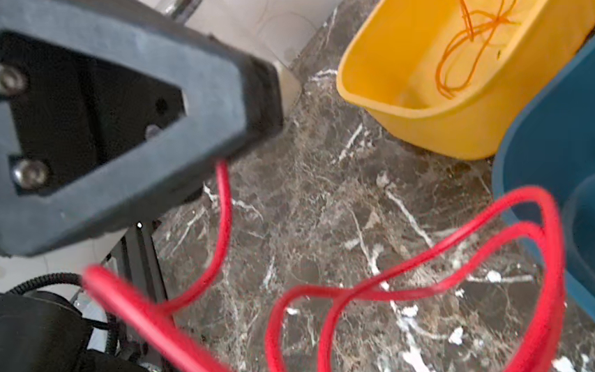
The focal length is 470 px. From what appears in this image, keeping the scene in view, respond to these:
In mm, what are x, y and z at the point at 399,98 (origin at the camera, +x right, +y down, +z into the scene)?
(91, -71, 401)

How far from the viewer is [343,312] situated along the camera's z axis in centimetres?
32.7

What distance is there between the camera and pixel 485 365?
0.232 m

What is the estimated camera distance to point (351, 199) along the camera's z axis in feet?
1.272

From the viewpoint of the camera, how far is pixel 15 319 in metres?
0.366

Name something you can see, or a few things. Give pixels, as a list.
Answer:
- single orange cable (473, 14)

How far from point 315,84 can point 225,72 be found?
44.7cm

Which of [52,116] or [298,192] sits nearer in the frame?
[52,116]

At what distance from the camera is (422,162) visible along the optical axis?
35.1cm

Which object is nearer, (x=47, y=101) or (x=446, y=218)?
(x=47, y=101)

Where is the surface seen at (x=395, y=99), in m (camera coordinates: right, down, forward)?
(0.087, -0.069, 0.400)

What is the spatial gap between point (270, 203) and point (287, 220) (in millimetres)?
44

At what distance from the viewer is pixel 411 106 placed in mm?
388

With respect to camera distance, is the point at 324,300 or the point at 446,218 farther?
the point at 324,300

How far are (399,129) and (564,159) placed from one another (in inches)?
5.04

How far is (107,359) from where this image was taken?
40.4cm

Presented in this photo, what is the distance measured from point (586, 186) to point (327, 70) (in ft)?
1.156

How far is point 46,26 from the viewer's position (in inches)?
4.74
